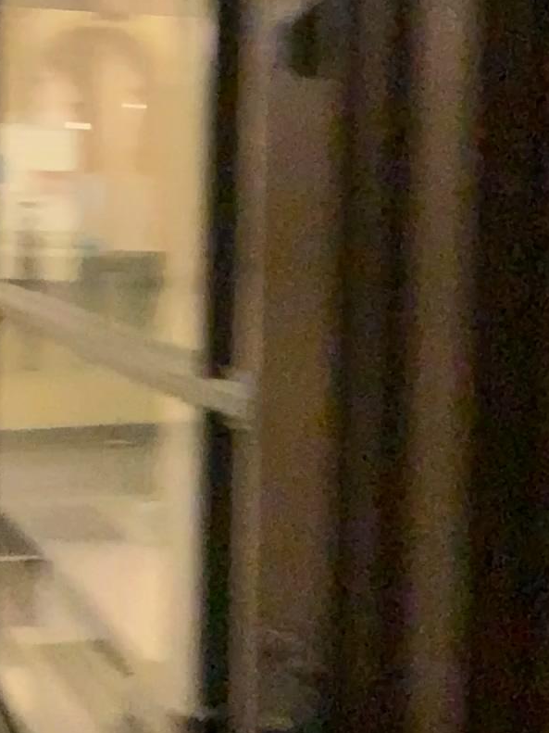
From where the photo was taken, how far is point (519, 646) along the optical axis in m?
0.72

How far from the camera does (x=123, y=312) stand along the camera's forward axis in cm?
247

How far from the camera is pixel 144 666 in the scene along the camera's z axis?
3240 millimetres

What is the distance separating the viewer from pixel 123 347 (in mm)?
2346

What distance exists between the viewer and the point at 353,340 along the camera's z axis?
863mm

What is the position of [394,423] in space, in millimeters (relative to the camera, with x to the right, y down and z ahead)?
(65, 30, 820)

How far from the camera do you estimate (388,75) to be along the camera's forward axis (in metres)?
0.80

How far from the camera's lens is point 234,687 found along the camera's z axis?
99 centimetres

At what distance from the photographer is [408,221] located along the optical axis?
2.63 feet

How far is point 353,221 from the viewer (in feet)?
2.79

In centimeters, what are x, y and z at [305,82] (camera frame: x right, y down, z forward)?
(2, -17, 89)
